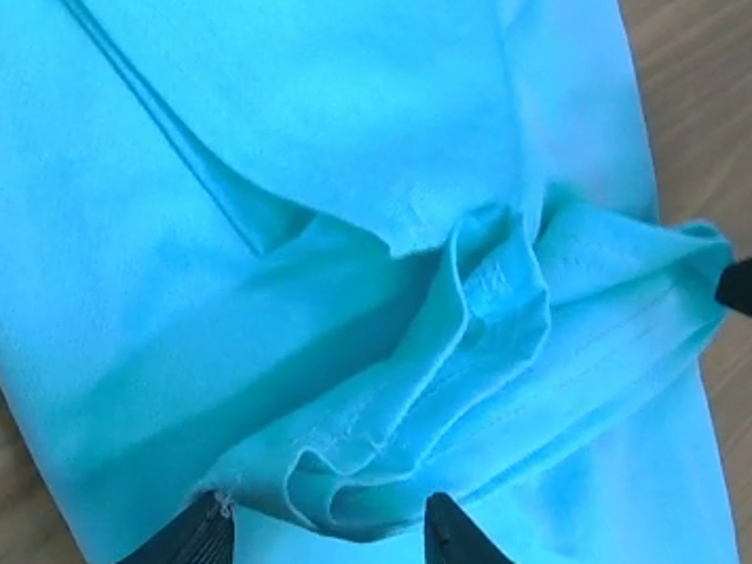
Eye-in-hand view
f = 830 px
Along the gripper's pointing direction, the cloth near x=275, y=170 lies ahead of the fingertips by 3 in.
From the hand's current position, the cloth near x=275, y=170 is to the left.
